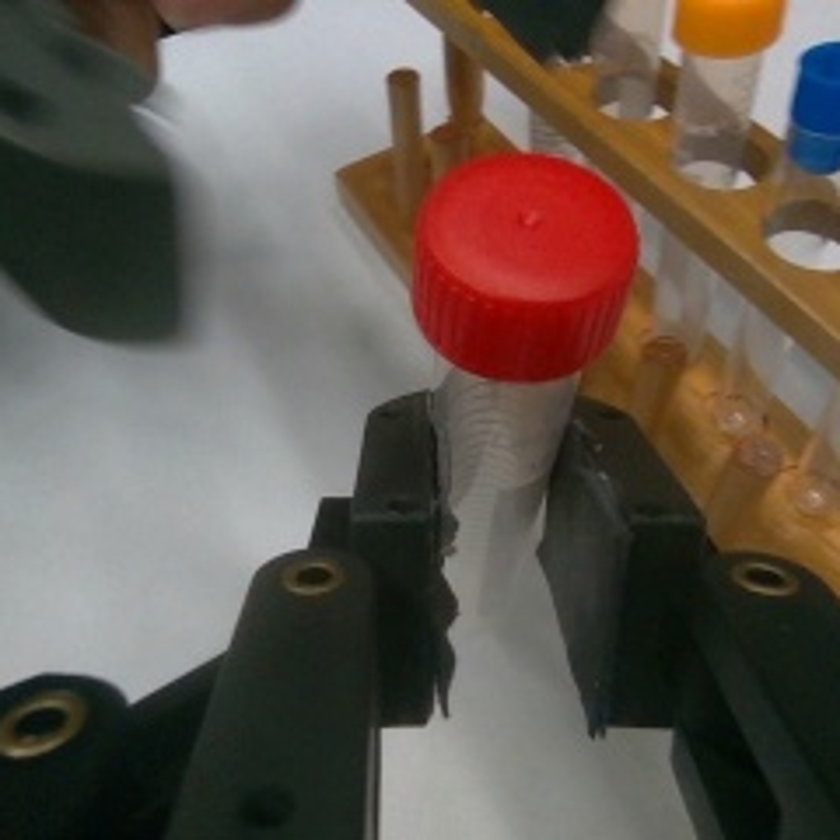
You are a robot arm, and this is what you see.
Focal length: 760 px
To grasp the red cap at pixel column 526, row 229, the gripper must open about 0.016 metres.
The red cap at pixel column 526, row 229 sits 0.056 metres from the camera.
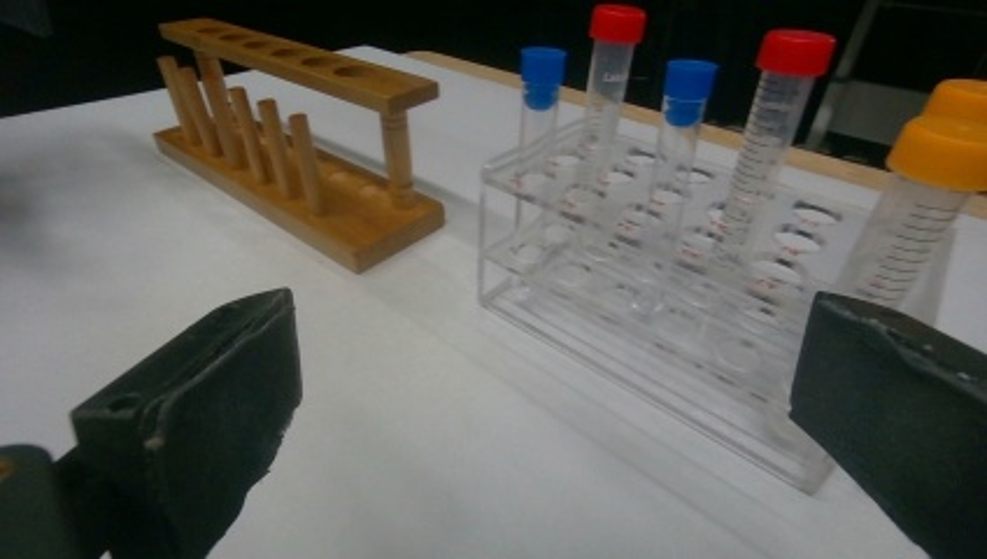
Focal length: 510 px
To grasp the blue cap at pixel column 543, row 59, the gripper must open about 0.014 metres.
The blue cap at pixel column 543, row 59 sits 0.178 metres from the camera.
